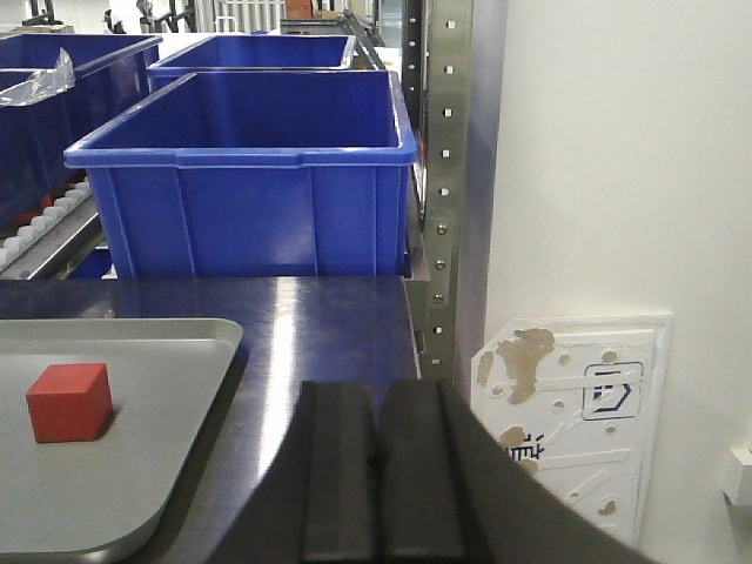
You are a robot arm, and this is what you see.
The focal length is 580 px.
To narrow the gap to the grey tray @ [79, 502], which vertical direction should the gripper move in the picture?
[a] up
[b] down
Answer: [b]
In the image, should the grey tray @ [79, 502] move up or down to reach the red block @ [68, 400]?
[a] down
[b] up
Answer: [b]
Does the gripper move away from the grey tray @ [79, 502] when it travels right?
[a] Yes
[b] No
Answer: [a]
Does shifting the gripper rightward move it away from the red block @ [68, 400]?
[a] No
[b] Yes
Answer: [b]
